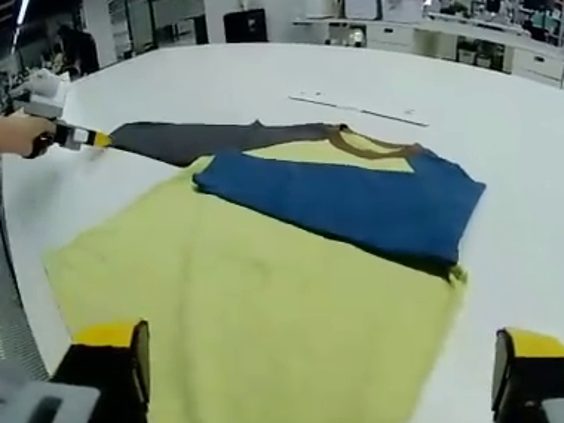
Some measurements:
- I want to know how far point (116, 9) is from the camera.
A) 462.6 centimeters B) 239.2 centimeters C) 894.5 centimeters
- A
- Measured from the camera, is point (385, 143) farther than point (386, 279)?
A) Yes B) No
- A
- 30 centimeters: is point (267, 389) farther than that from the camera?
A) No B) Yes
- A
- camera to point (340, 128) distance pls
A) 6.4 centimeters B) 23.6 centimeters C) 45.5 centimeters D) 12.3 centimeters
- C
- Give me the depth of point (319, 302).
A) 33.0 centimeters B) 23.0 centimeters
- B
